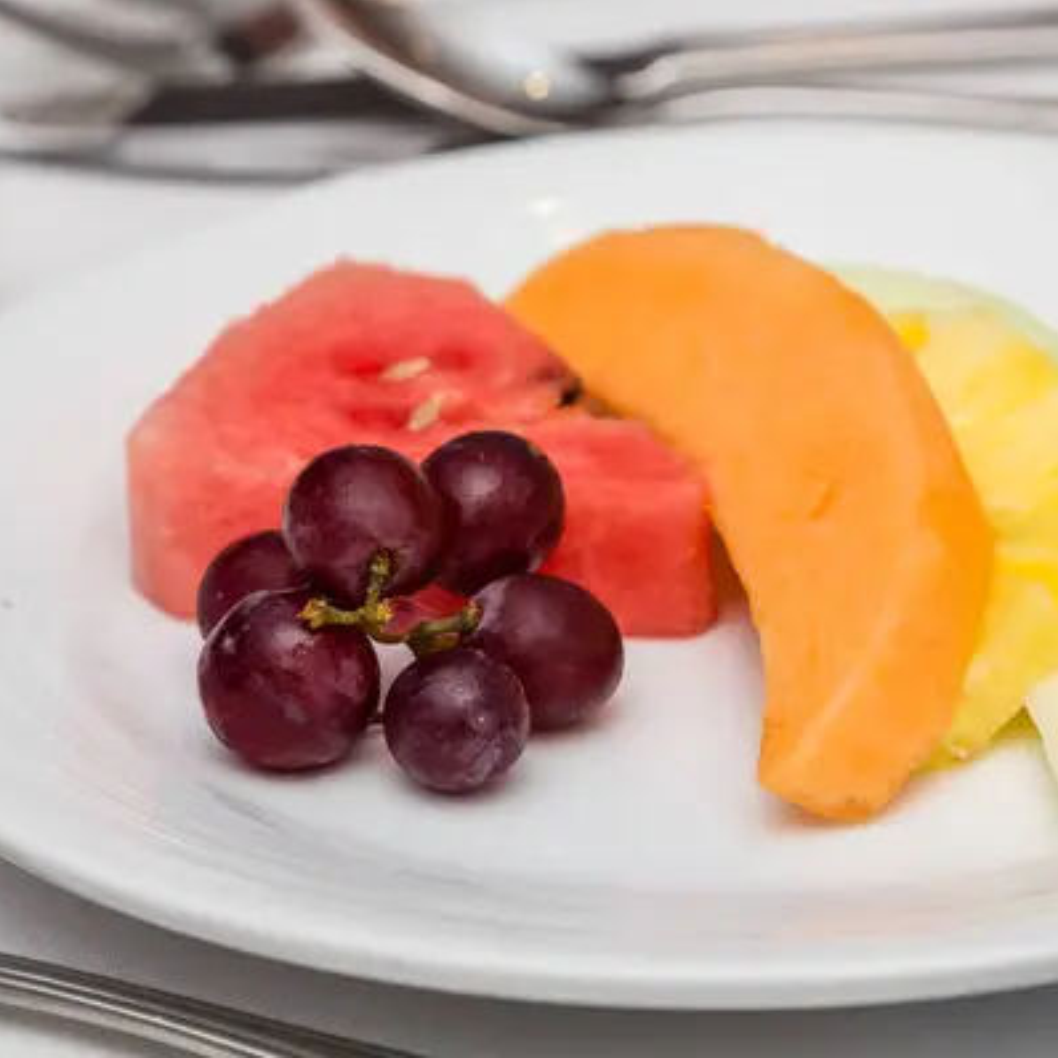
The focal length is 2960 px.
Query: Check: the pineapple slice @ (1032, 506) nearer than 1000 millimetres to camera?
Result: Yes.
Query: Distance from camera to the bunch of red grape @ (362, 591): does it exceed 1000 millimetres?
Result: No.
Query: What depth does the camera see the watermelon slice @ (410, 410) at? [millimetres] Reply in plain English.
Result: About 491 millimetres from the camera.
